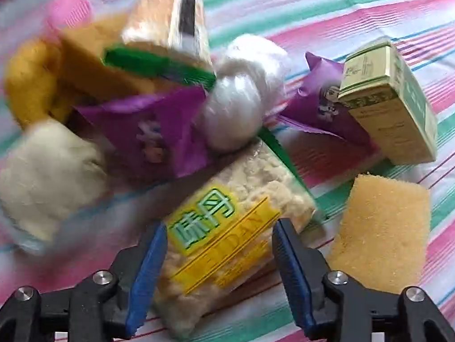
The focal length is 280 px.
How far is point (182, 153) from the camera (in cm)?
14.5
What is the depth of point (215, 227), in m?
0.128
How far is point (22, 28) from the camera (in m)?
0.236
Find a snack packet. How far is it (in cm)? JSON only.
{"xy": [221, 229], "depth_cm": 12.7}
